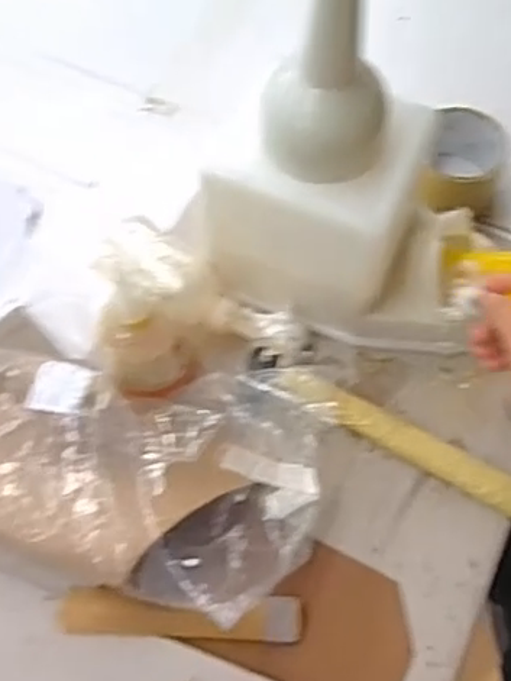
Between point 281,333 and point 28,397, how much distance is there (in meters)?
0.20

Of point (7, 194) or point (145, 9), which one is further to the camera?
point (145, 9)

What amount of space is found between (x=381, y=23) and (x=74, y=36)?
0.34 meters

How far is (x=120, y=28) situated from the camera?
86.4cm

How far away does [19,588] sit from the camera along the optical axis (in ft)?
2.01

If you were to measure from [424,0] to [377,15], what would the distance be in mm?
57

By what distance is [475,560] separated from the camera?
2.006 ft

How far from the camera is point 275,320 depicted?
66.3 cm

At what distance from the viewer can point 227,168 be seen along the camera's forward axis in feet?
2.54

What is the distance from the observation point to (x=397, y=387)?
26.55 inches

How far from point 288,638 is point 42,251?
396mm

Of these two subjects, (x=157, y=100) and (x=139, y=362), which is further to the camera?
(x=157, y=100)

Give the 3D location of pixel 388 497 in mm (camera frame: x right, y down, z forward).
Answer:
(102, 120, 623)

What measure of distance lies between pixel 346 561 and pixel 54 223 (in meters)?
0.40

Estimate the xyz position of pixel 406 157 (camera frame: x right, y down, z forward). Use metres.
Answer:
(0.107, -0.131, 0.580)

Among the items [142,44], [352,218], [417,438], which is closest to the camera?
[352,218]

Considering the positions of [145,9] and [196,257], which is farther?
[145,9]

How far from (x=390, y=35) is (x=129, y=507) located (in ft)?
2.03

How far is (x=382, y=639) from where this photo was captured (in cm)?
58.7

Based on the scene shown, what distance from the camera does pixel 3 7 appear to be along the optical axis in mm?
866

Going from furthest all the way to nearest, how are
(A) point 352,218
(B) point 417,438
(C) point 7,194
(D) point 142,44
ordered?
(D) point 142,44, (C) point 7,194, (B) point 417,438, (A) point 352,218

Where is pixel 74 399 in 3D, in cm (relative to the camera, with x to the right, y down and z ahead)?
(-13.4, 4.3, 61.1)

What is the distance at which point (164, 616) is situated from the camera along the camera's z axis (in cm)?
58.8
